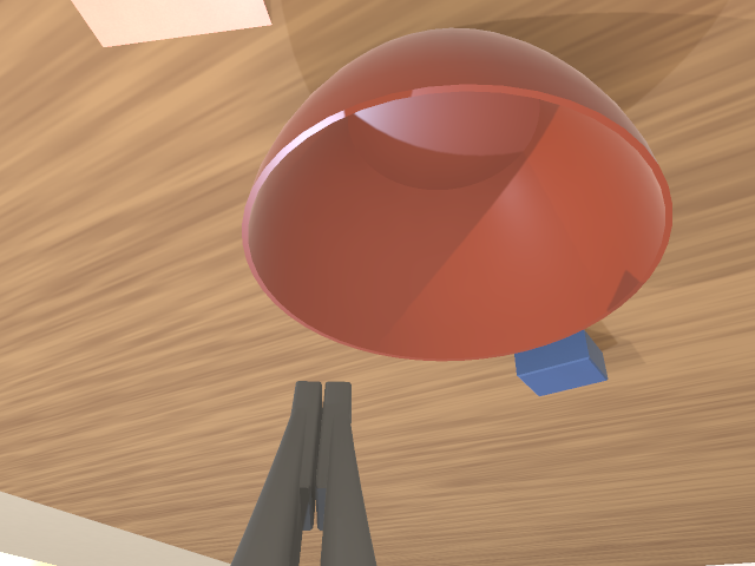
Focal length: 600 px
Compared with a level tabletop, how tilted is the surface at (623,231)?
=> 76°
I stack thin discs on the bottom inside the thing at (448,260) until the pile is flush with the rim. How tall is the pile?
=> 6.9 centimetres
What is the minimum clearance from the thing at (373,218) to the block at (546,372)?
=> 11.8 centimetres
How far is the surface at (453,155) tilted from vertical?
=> 90°
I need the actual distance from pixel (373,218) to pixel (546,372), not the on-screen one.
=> 16.3 centimetres
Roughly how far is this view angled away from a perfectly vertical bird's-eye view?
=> 54°
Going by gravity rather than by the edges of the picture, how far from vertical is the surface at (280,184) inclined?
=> 20°
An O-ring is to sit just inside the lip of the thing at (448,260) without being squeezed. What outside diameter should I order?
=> 12.8 centimetres
